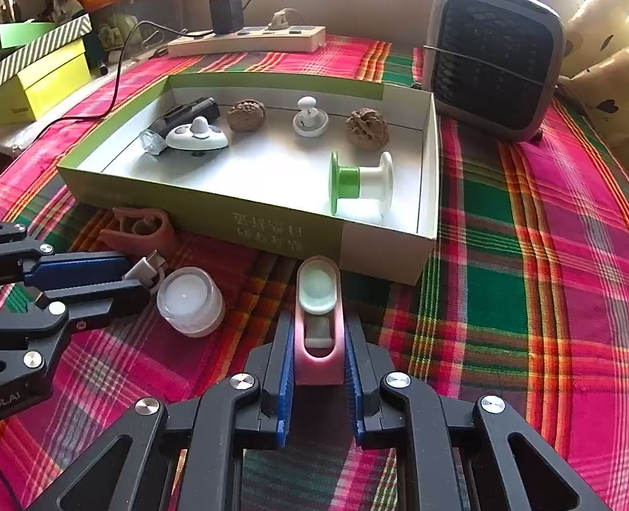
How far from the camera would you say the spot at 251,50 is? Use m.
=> That's 0.376m.
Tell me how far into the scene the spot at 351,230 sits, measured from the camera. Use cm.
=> The spot at 351,230 sits about 12.3cm away.
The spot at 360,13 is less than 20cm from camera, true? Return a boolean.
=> False
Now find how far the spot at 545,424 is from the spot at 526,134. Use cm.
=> Estimated: 22.3cm.
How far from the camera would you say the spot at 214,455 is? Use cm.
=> That's 5.4cm.
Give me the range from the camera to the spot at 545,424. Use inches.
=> Its depth is about 3.8in.
